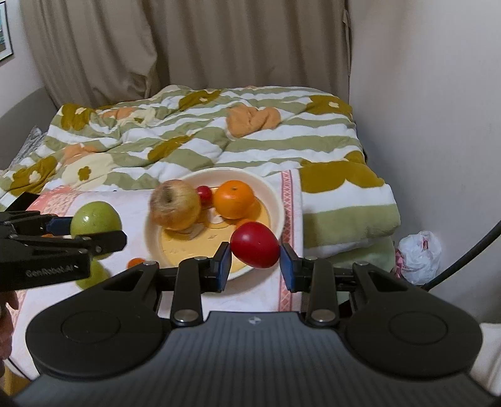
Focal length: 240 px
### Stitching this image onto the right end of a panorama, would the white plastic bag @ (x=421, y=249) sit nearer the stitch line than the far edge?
no

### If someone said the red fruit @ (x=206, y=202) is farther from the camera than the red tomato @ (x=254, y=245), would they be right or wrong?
right

